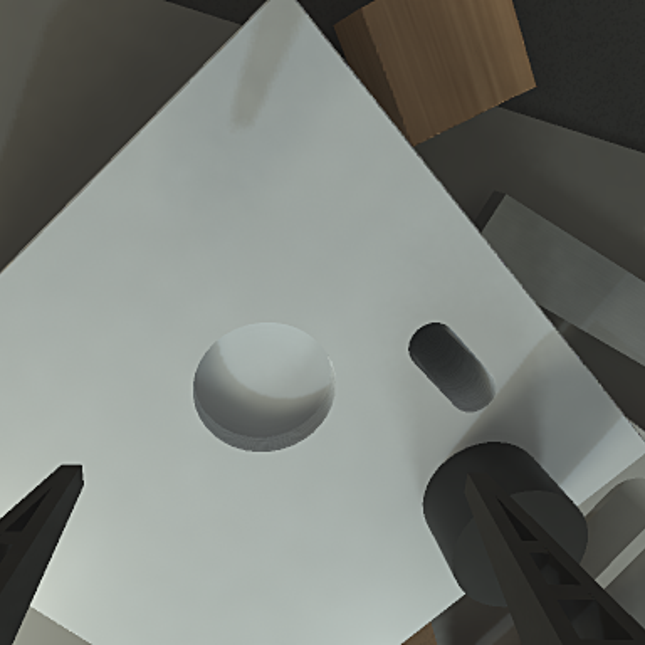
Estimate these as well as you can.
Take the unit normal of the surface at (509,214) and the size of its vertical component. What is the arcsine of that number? About 90 degrees.
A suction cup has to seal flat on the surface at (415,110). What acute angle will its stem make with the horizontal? About 90 degrees.
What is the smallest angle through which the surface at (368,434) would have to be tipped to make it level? About 0 degrees.
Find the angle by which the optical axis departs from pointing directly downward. About 22 degrees.
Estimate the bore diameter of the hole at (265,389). About 4 centimetres.
